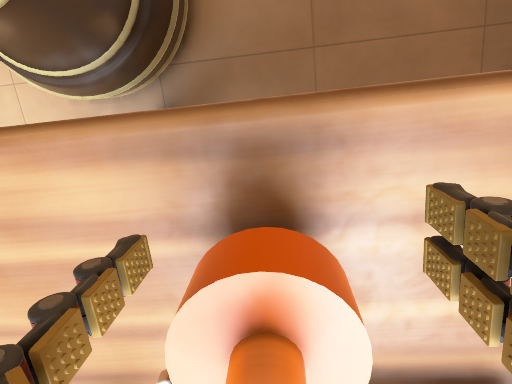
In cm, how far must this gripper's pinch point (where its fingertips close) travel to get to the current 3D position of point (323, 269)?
2.5

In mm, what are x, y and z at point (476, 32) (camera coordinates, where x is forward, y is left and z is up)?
(920, -593, 429)

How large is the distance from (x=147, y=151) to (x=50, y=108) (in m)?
1.000

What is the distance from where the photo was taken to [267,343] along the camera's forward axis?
0.502 ft

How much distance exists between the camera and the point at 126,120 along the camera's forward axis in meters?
0.245

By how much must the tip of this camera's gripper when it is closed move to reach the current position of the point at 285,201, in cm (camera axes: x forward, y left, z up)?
(8.4, -0.9, 1.6)

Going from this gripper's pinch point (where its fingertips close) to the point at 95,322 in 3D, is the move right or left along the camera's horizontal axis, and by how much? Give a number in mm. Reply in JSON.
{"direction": "left", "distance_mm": 71}

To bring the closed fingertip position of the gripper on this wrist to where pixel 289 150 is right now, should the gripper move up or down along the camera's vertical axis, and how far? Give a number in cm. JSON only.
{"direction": "up", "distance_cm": 5.2}

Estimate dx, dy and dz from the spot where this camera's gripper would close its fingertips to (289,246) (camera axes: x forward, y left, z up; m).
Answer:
(0.010, -0.004, -0.005)

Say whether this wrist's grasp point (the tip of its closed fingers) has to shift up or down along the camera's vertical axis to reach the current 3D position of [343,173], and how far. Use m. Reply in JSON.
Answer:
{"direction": "up", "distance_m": 0.036}

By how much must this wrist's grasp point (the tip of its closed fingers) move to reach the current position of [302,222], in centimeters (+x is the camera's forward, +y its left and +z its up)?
(8.8, -2.2, 0.0)

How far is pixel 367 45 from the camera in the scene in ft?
3.100

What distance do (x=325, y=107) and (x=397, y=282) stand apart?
0.146m

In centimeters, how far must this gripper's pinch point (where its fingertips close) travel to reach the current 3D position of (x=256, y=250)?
1.5

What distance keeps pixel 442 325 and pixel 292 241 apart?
177 millimetres

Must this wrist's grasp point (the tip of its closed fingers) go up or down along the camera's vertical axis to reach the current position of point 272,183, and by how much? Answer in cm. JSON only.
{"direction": "up", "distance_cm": 2.9}

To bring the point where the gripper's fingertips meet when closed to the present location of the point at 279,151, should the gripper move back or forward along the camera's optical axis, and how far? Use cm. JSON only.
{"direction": "forward", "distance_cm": 7.3}

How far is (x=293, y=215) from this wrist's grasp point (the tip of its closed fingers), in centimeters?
8.8

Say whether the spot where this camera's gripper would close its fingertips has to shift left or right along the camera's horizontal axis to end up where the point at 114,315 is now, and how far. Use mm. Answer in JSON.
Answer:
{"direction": "left", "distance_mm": 68}

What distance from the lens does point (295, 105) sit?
0.233 meters
